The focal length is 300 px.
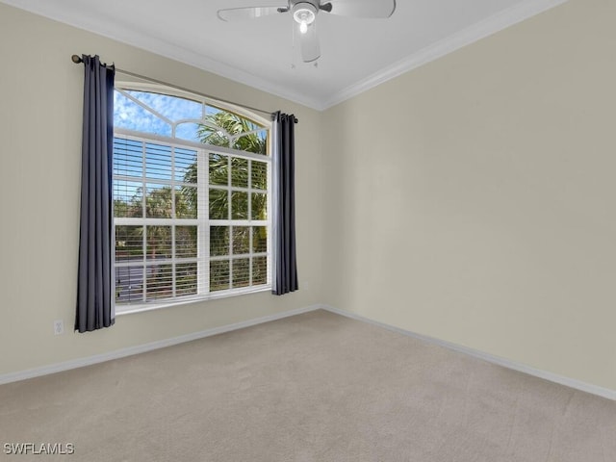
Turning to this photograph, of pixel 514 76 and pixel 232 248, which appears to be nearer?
pixel 514 76

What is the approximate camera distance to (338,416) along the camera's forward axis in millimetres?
1898

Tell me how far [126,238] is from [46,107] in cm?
120

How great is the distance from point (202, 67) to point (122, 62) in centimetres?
75

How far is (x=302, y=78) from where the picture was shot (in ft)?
11.9

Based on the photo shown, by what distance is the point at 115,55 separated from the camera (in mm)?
2727

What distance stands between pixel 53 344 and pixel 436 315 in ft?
11.1

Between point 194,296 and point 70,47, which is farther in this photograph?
point 194,296

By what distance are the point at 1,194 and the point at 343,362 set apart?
297 cm

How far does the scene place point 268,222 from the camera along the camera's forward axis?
12.8ft

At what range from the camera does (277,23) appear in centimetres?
263

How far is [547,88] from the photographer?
7.62 feet

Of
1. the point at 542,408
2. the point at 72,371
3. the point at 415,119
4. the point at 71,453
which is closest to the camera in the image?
the point at 71,453

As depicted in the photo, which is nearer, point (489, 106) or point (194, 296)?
point (489, 106)

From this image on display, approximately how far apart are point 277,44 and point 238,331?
301 centimetres

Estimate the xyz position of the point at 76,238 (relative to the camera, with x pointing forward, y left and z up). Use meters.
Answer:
(2.56, 1.95, -0.06)

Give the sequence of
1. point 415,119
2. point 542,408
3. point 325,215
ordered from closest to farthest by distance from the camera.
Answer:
point 542,408
point 415,119
point 325,215

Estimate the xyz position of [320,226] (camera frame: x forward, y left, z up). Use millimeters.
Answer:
(4359, -186, 62)

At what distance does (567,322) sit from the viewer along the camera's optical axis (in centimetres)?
224

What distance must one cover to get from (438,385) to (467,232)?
1.35 meters

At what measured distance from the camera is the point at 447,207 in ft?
9.68

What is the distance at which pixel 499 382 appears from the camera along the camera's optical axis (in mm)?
2297

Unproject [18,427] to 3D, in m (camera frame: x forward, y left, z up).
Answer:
(1.77, 1.69, -1.15)
